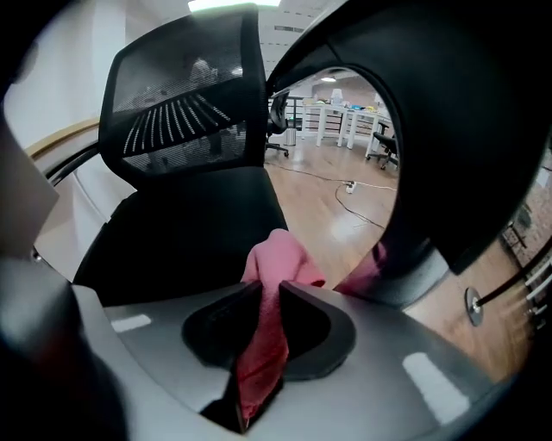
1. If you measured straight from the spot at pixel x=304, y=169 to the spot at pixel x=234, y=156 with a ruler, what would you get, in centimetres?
124.3 centimetres
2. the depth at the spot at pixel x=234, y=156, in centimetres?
32.7 centimetres
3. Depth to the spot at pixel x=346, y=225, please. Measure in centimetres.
80.4 centimetres
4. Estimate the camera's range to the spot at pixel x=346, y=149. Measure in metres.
2.072 metres
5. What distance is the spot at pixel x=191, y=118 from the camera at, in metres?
0.230 metres
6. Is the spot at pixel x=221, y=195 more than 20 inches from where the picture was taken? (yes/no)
no
